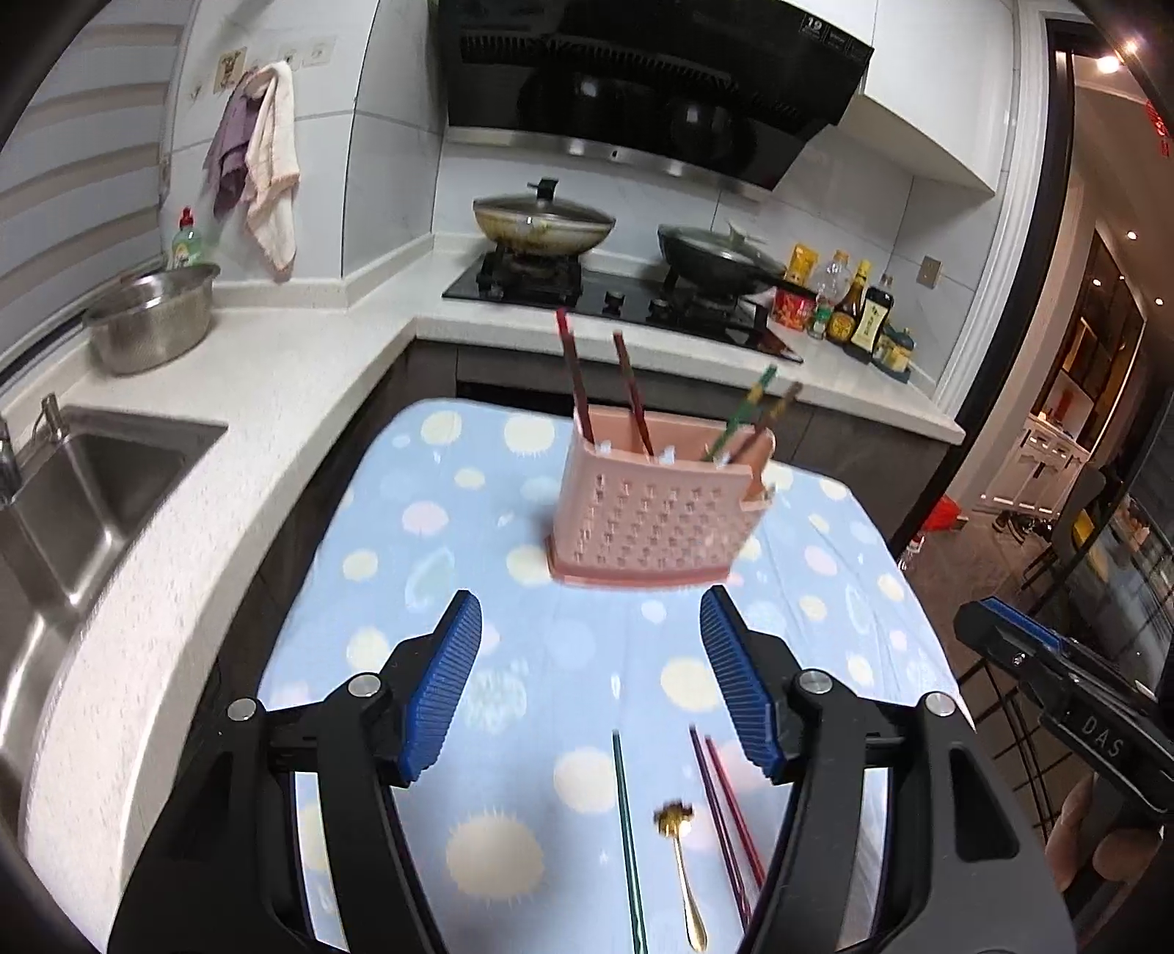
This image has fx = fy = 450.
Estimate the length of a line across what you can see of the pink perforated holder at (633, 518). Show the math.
Actual size ≈ 15.7 cm
Opposite edges: (651, 587), (672, 415)
Size in the image = √((672 − 651)² + (587 − 415)²) = 173 px
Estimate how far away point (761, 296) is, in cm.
121.6
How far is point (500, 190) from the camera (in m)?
1.042
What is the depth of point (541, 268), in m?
0.922
